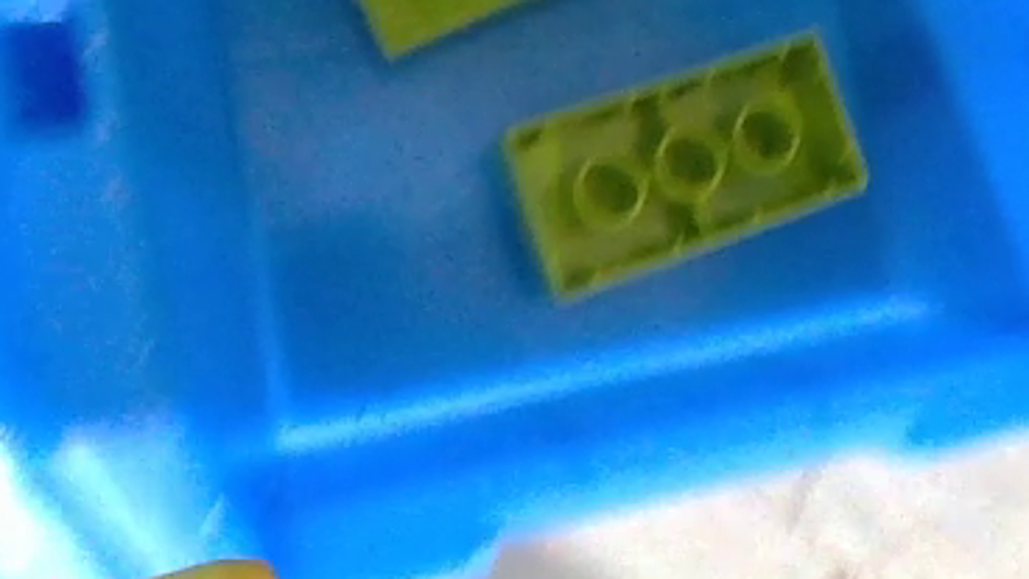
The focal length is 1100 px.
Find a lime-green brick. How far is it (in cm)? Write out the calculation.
Location: (638, 180)
Opposite edges: (527, 217), (843, 112)
Size in pixels = √((843 − 527)² + (217 − 112)²) = 333 px
Actual size ≈ 6.3 cm
Depth = focal length × actual size ÷ size in pixels = 1100 × 6.3 ÷ 333 = 20.8 cm
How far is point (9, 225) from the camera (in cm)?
9.3
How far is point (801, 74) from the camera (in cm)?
21.1
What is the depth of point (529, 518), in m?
0.159
